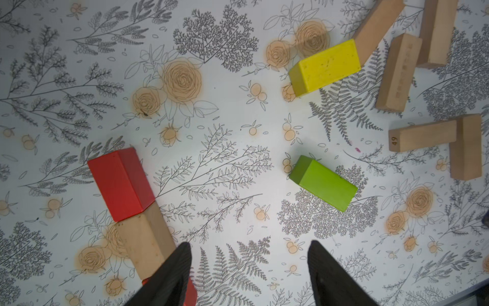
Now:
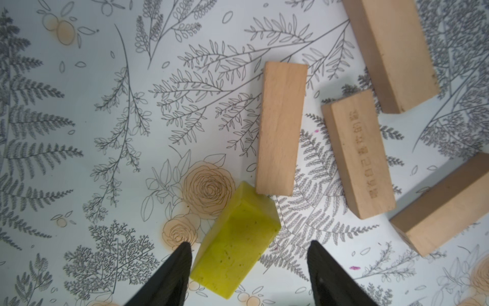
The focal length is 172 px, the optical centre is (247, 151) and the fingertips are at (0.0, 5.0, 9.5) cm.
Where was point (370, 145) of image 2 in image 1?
[408, 67]
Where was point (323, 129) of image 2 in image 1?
[386, 52]
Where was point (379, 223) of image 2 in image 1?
[384, 128]
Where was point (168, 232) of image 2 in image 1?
[272, 48]
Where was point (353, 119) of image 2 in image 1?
[409, 48]
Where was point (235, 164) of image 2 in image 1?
[336, 37]
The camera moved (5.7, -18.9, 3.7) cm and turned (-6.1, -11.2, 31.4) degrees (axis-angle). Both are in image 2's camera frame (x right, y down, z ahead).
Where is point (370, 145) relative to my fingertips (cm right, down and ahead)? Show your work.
Same point in image 1: (408, 67)
Lens distortion: small
Corrected for the turn = (408, 67) rotated by (6.1, 11.2, -31.4) degrees = (402, -87)
Disparity in y = -87 - 145 = -232 px
Pixels from centre = -87 - 151 = -238 px
Depth = (focal length · move down - pixels from centre · move ahead) / disparity = (172 · (-18.9) - (-238) · 3.7) / (-232) = (-3250.8 - (-880.6)) / (-232) = -2370.2 / (-232) = 10.2 cm
Right of the camera = (x - centre x) · depth / focal length = (370 - 247) · 10.2 / 172 = 7.3 cm
Down from the camera = (y - centre y) · depth / focal length = (145 - 151) · 10.2 / 172 = -0.4 cm
From the fingertips = (right, down, depth) - fingertips = (7.3, -0.4, 10.2) - (0.0, 5.0, 9.5) = (7.3, -5.4, 0.7) cm
Between the fingers? no
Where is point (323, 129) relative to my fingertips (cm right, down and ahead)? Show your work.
Same point in image 1: (386, 52)
Lens distortion: small
Corrected for the turn = (386, 52) rotated by (6.1, 11.2, -31.4) degrees = (364, -82)
Disparity in y = -82 - 129 = -211 px
Pixels from centre = -82 - 151 = -233 px
Depth = (focal length · move down - pixels from centre · move ahead) / disparity = (172 · (-18.9) - (-233) · 3.7) / (-211) = (-3250.8 - (-862.1)) / (-211) = -2388.7 / (-211) = 11.3 cm
Right of the camera = (x - centre x) · depth / focal length = (323 - 247) · 11.3 / 172 = 5.0 cm
Down from the camera = (y - centre y) · depth / focal length = (129 - 151) · 11.3 / 172 = -1.4 cm
From the fingertips = (right, down, depth) - fingertips = (5.0, -1.4, 11.3) - (0.0, 5.0, 9.5) = (5.0, -6.4, 1.8) cm
Between the fingers? no
